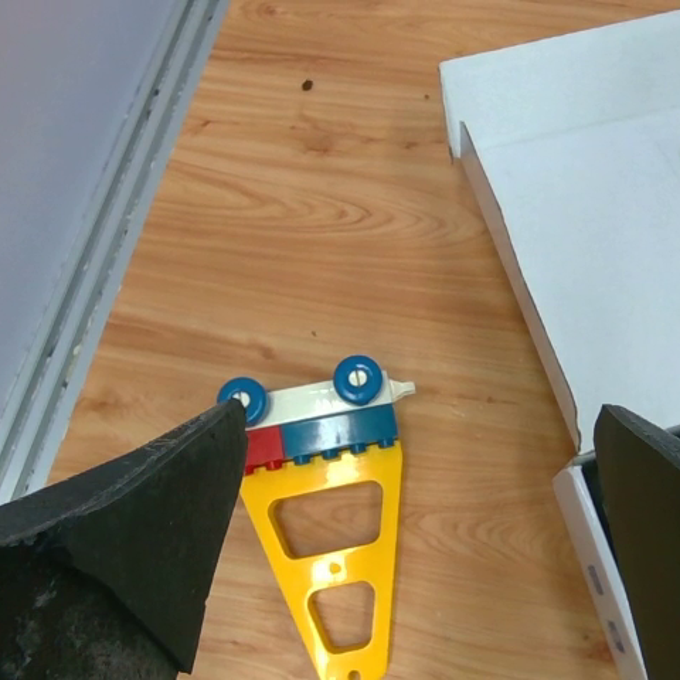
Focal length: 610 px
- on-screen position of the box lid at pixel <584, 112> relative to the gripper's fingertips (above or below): above
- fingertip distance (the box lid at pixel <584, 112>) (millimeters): 322
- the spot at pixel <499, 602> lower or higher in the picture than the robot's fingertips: lower
